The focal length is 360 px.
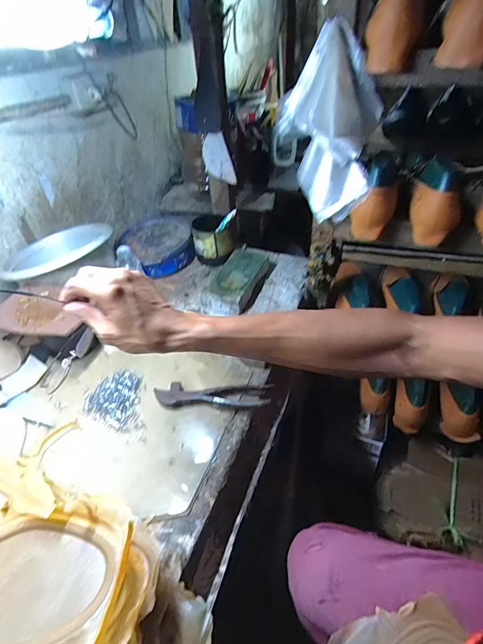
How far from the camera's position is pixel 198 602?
37.2 centimetres

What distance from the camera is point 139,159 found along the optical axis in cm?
111.4

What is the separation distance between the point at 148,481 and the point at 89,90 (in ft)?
2.911

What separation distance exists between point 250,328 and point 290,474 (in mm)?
823

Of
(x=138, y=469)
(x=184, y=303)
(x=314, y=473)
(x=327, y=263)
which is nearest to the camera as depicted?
(x=138, y=469)

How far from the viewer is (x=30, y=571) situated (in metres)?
0.298

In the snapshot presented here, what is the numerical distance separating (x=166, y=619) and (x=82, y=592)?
0.128 metres

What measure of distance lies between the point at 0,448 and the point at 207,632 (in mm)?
385

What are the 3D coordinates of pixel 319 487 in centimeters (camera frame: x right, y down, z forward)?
(23.1, 48.9, 106.2)

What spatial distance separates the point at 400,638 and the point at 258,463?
9.95 inches

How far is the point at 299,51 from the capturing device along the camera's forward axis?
3.945 feet

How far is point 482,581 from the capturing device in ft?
1.332

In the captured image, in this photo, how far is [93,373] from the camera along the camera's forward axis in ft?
2.127

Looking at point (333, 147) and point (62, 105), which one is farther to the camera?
point (62, 105)

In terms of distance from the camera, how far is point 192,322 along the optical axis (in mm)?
403

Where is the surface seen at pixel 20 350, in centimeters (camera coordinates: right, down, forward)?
(-41.8, 5.4, 67.9)

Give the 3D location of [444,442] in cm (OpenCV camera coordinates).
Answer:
(53.4, 31.5, 94.2)

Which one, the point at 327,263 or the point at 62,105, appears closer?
the point at 327,263

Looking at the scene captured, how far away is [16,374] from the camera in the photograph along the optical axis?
647 millimetres

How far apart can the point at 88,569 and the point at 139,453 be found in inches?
9.13

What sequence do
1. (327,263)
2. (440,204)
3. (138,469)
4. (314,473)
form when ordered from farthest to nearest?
(314,473) > (327,263) > (440,204) > (138,469)

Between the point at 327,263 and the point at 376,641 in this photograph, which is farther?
the point at 327,263

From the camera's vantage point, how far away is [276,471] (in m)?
1.077
